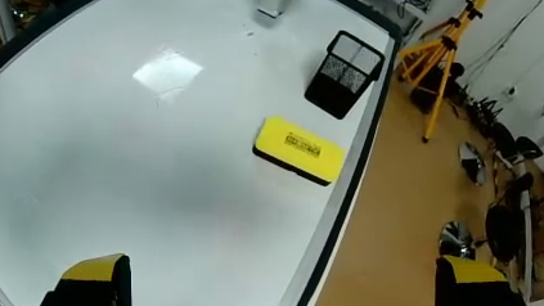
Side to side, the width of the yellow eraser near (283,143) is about 2.2 inches.
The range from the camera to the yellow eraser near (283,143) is 12.9 inches.
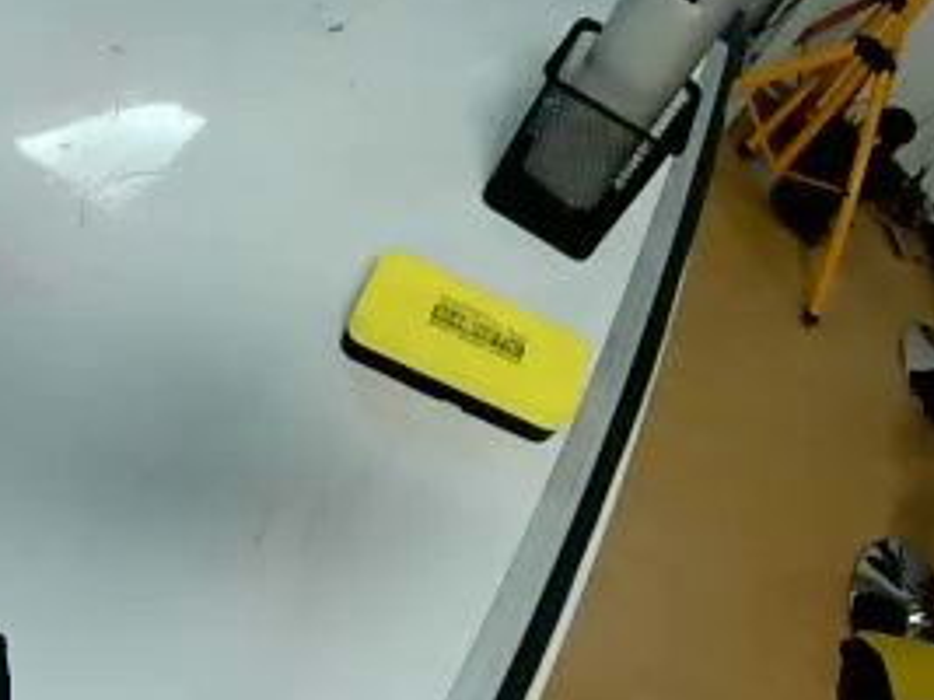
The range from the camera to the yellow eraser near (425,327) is 12.9 inches.
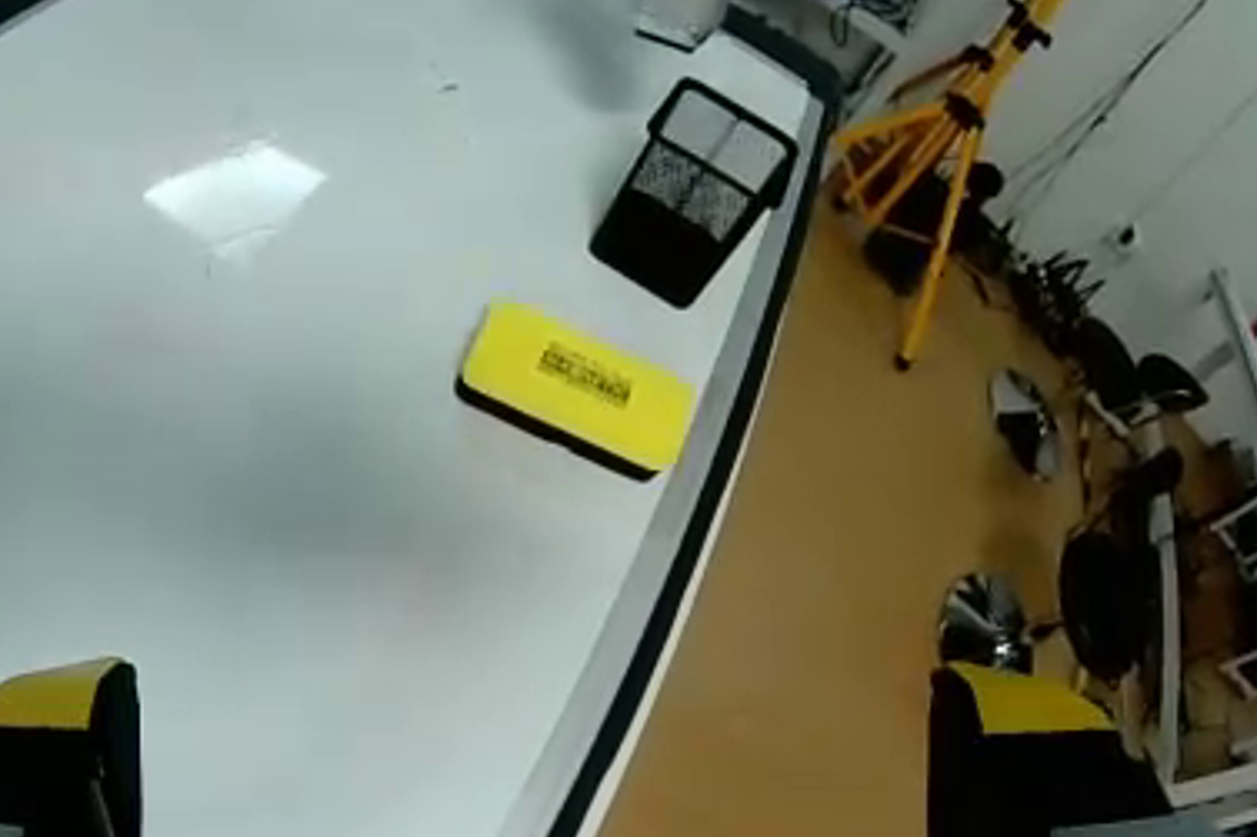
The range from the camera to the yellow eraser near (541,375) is 12.9 inches.
